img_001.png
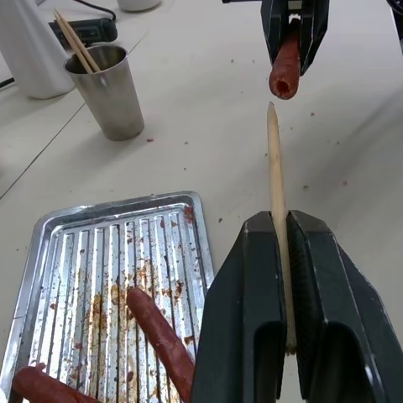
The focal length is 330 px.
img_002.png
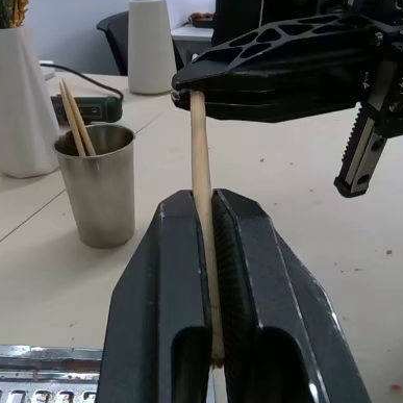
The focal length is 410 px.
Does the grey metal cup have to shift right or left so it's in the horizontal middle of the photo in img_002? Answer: right
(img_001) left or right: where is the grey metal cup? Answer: left
